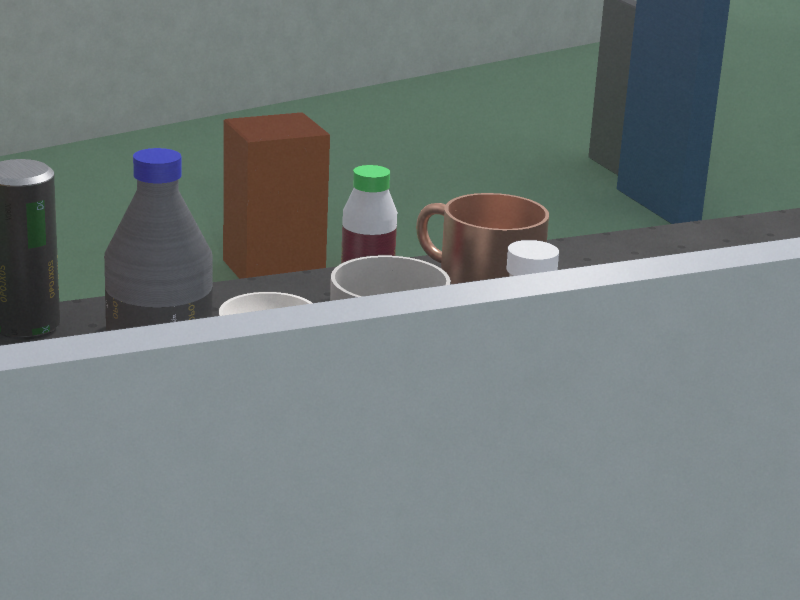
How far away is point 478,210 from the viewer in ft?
4.667

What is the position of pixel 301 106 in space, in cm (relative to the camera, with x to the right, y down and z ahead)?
(-30.6, -60.0, 506.4)

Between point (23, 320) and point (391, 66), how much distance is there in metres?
4.151

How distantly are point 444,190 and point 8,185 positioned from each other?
127.17 inches

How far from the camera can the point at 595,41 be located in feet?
19.522

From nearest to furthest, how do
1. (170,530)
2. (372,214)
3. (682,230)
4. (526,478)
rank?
(170,530)
(526,478)
(372,214)
(682,230)

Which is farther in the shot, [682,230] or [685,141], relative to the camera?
[685,141]

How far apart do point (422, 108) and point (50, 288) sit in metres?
3.890

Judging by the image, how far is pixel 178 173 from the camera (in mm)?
1024

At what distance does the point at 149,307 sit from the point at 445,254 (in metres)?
0.406

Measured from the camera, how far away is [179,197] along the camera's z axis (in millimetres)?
1033

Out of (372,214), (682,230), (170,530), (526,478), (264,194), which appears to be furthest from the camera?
(264,194)

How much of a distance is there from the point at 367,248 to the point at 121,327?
0.339m

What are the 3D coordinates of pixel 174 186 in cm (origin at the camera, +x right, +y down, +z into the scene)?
(-14.2, -7.1, 102.7)

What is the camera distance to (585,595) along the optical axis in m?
0.724

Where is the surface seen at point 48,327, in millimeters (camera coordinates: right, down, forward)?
(-277, 22, 1286)

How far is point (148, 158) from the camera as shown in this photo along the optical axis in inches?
40.15

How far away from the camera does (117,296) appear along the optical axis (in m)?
1.036

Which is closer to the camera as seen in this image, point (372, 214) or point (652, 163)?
point (372, 214)

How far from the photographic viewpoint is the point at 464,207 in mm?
1414

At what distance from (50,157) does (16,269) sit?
335.3cm

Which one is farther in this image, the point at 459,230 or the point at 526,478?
the point at 459,230

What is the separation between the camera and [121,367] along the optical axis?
0.584m
